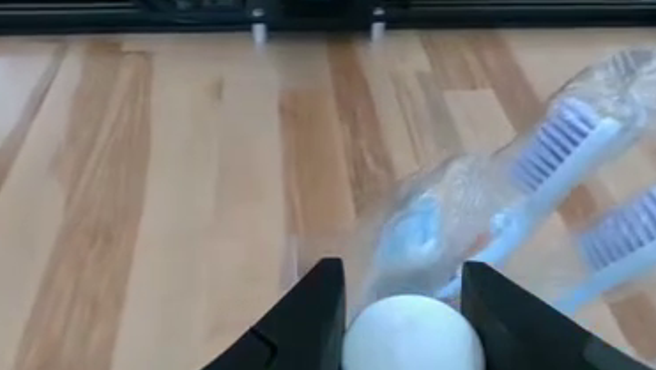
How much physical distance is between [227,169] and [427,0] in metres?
0.292

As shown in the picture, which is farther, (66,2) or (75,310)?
(66,2)

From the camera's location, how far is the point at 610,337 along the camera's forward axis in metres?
0.293

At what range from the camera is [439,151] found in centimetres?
40.1

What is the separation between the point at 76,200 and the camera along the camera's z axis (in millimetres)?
354

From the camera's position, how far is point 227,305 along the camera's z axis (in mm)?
302

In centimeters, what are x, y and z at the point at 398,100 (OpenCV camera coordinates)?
(5.5, -6.6, 44.6)

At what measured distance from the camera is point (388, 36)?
519 millimetres

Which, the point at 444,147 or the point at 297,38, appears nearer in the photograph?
the point at 444,147

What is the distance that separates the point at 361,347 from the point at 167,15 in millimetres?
472

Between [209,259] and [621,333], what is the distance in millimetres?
225

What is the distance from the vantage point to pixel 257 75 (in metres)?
0.464

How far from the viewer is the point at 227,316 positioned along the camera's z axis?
29.7 cm

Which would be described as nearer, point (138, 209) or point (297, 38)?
point (138, 209)

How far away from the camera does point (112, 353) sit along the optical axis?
0.916 ft

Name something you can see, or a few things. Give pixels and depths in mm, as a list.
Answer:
- round white cap [405, 362]: 85 mm

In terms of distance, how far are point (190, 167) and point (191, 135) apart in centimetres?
3.3

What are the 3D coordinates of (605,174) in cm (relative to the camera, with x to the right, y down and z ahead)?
(19.1, -0.7, 38.6)
